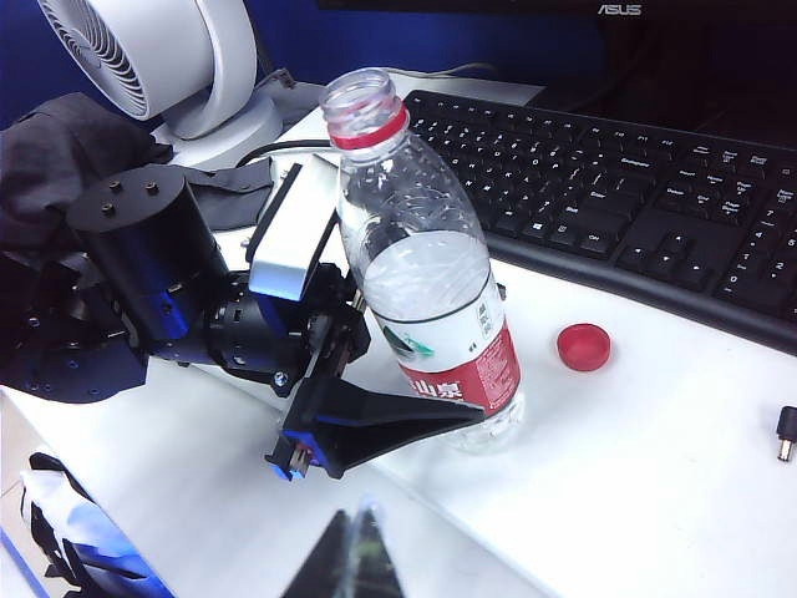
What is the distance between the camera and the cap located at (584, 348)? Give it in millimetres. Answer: Somewhere near 364 millimetres.
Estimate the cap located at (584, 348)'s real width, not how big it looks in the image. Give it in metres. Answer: Approximately 0.033 metres.
